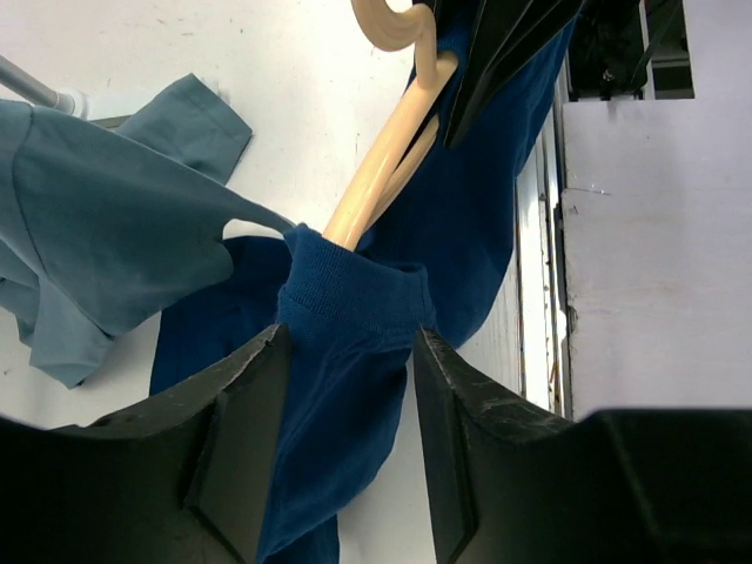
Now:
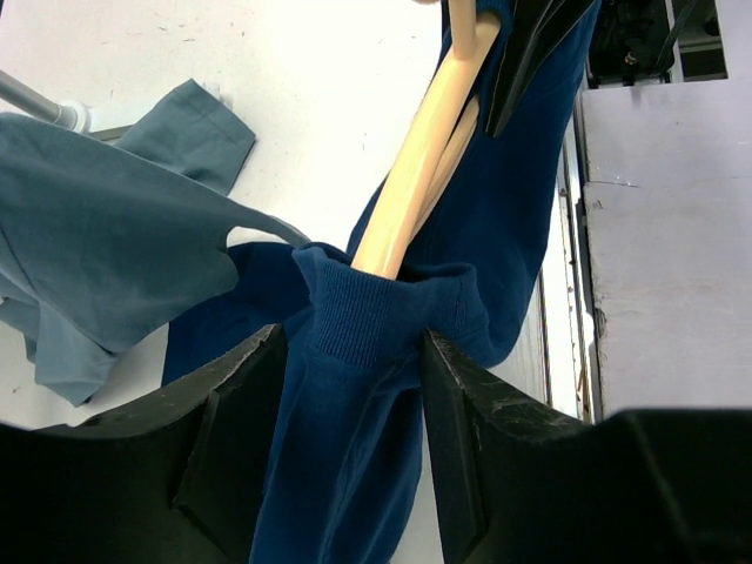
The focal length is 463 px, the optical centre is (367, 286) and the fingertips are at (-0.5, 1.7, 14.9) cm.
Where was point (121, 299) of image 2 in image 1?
[124, 284]
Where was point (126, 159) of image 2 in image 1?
[143, 153]
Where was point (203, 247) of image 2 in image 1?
[202, 237]
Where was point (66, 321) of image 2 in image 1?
[71, 304]
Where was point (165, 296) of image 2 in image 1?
[164, 283]
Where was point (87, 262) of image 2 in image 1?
[96, 248]
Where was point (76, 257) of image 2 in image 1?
[87, 243]
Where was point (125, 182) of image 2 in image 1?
[139, 174]
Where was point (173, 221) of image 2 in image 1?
[177, 211]
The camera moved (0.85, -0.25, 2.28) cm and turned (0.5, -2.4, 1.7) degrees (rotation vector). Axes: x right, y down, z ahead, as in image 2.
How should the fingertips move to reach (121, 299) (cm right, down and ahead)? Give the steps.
Same point in image 1: (124, 284)
Lens distortion: small
Without the rotation = (124, 284) rotated by (-0.5, 2.4, -1.7) degrees = (148, 295)
Parallax in x = 148 - 121 = 27 px
Pixels from centre = 148 - 367 = -219 px
Depth = (focal length * move right - pixels from centre * move ahead) / parallax = (463 * 0.85 - (-219) * 2.28) / 27 = (393.55 - (-499.32)) / 27 = 892.87 / 27 = 33.1 cm
Right of the camera = (x - centre x) * depth / focal length = (121 - 367) * 33.1 / 463 = -17.6 cm
Down from the camera = (y - centre y) * depth / focal length = (299 - 286) * 33.1 / 463 = 0.9 cm
Offset = (right, down, depth) - fingertips = (-17.6, 0.9, 33.1) - (-0.5, 1.7, 14.9) = (-17.1, -0.8, 18.2) cm
Would closing now pinch that exact spot? no
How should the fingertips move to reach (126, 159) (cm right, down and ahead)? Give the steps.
Same point in image 1: (143, 153)
Lens distortion: small
Without the rotation = (143, 153) rotated by (-0.5, 2.4, -1.7) degrees = (163, 166)
Parallax in x = 163 - 126 = 37 px
Pixels from centre = 163 - 367 = -204 px
Depth = (focal length * move right - pixels from centre * move ahead) / parallax = (463 * 0.85 - (-204) * 2.28) / 37 = (393.55 - (-465.12)) / 37 = 858.67 / 37 = 23.2 cm
Right of the camera ~ -12.2 cm
Down from the camera ~ -6.5 cm
Offset = (right, down, depth) - fingertips = (-12.2, -6.5, 23.2) - (-0.5, 1.7, 14.9) = (-11.7, -8.2, 8.3) cm
Would closing now pinch that exact spot? no
